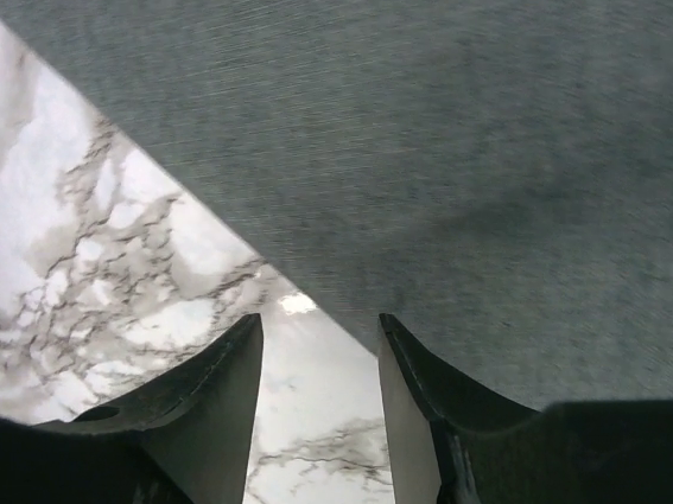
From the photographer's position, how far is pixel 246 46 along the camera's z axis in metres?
0.181

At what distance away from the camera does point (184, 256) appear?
235 millimetres

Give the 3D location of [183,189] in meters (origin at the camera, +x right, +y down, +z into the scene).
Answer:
(-0.072, -0.029, 0.219)

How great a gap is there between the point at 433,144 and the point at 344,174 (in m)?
0.037

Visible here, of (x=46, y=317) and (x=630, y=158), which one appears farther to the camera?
(x=46, y=317)

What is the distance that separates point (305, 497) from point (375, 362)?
4.50 inches

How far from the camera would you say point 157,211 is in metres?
0.230

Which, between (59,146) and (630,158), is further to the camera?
(59,146)

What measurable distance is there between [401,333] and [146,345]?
0.199 metres

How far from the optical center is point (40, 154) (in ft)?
0.809

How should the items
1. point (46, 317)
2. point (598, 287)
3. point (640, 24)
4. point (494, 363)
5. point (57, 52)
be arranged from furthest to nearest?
point (46, 317) → point (57, 52) → point (494, 363) → point (598, 287) → point (640, 24)

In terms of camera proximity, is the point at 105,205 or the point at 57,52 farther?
the point at 105,205

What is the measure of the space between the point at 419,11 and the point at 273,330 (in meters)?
0.153

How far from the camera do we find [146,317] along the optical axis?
26.2 cm

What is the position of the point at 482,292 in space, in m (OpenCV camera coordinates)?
(0.057, 0.016, 0.181)

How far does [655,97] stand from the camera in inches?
5.47

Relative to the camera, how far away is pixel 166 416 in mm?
73

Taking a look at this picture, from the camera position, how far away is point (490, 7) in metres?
0.147

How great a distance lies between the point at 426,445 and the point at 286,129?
144mm

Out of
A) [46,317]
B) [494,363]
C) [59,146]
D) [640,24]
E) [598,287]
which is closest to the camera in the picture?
[640,24]

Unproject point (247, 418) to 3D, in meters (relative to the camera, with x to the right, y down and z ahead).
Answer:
(-0.024, 0.045, 0.125)

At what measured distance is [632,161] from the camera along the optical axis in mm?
147
